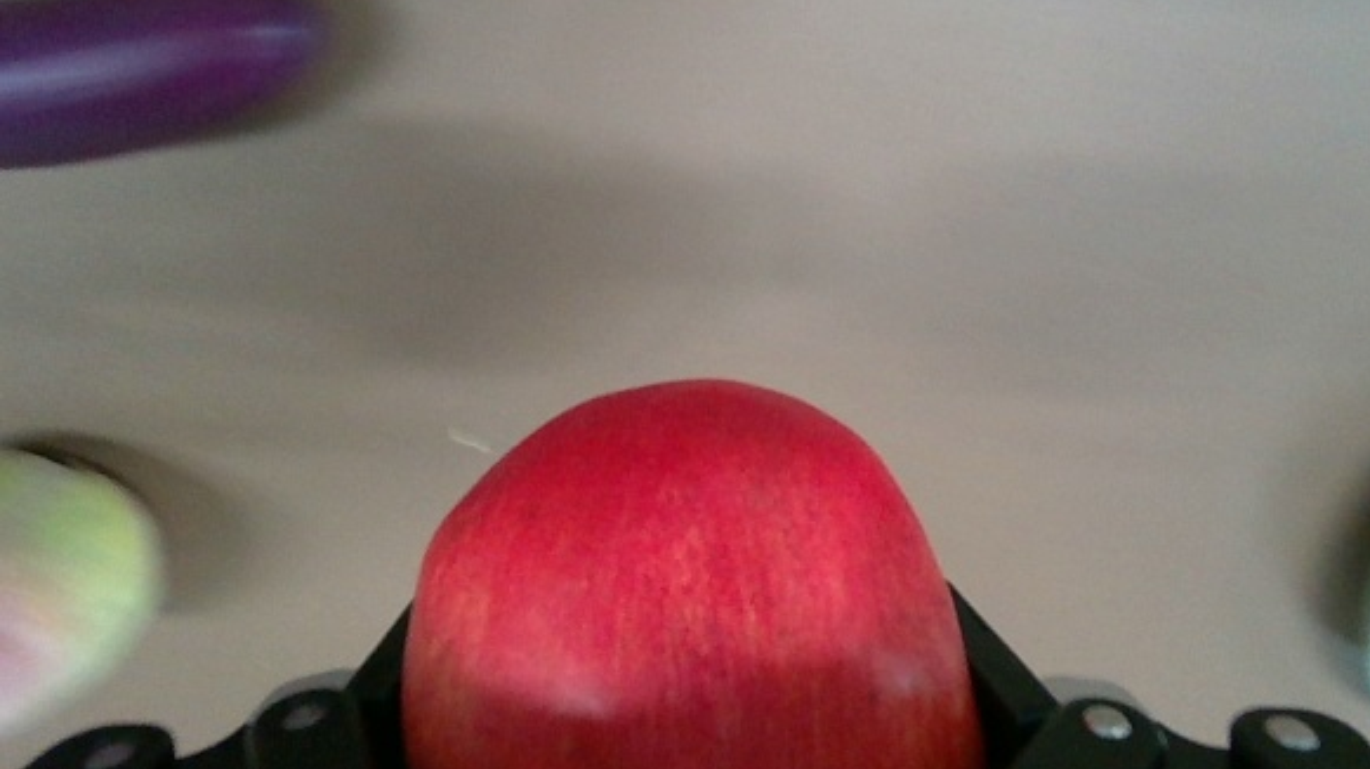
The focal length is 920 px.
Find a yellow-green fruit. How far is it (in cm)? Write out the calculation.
Position in the image: (60, 576)
Endpoints: (82, 468), (82, 694)
Size in pixels = 694 - 468 = 226 px
True size ≈ 7.1 cm
Depth = focal length * true size / size in pixels = 920 * 7.1 / 226 = 28.9 cm
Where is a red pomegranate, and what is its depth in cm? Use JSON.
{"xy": [689, 614], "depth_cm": 10.4}
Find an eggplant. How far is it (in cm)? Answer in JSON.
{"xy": [142, 67], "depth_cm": 21.3}
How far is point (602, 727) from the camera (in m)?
0.099
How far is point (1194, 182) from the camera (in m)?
0.280
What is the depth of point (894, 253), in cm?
28.3
